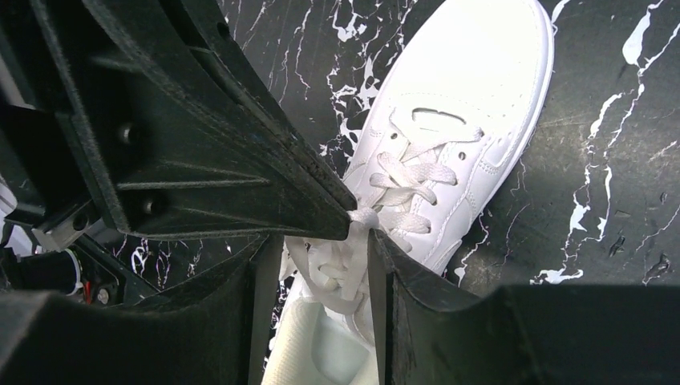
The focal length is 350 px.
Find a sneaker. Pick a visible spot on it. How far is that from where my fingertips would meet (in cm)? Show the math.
Where the fingertips would meet: at (322, 237), depth ≈ 14.9 cm
Sneaker: at (451, 120), depth ≈ 17.0 cm
Forward = object depth - fingertip depth = 17.0 - 14.9 = 2.1 cm
Right of the fingertips ≈ 6.2 cm
Down from the fingertips ≈ -5.5 cm
Total distance = √(forward² + right² + down²) = √(2.1² + 6.2² + (-5.5)²) = 8.5 cm
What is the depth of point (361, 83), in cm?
26.8
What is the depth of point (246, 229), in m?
0.13
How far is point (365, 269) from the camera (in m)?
0.15
